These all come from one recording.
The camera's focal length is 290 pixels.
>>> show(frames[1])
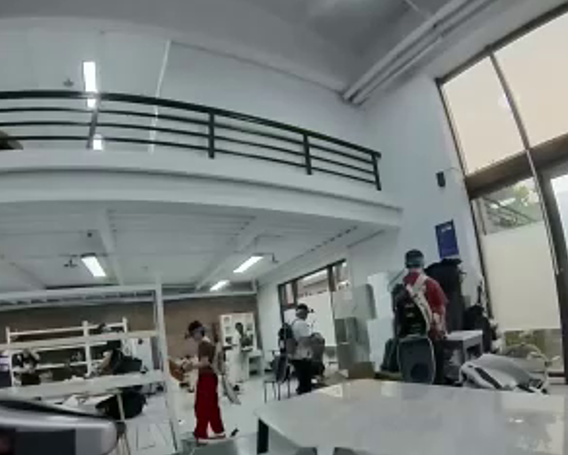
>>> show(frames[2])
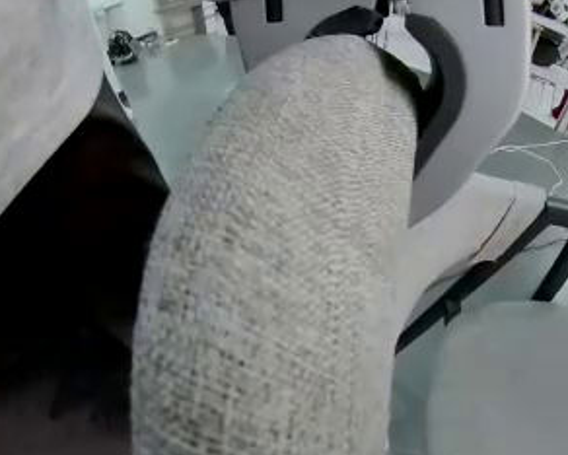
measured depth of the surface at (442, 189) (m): 0.11
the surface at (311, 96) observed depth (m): 0.10
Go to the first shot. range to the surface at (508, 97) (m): 3.24
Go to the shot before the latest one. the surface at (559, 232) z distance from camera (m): 2.58
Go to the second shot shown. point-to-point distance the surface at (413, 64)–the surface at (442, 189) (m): 3.30
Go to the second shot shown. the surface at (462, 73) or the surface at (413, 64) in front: surface at (462, 73)
